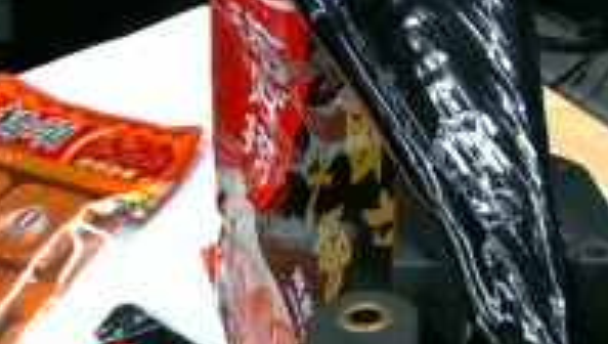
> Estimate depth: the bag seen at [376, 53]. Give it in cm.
Depth: 9.0 cm.
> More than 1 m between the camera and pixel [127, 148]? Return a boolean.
False
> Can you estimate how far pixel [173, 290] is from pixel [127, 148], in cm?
Straight line: 13.2 cm.
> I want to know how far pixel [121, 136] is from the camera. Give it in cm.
About 52.5 cm.
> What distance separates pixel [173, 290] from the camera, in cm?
Maybe 42.7 cm.
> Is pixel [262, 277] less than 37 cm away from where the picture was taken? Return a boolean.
True
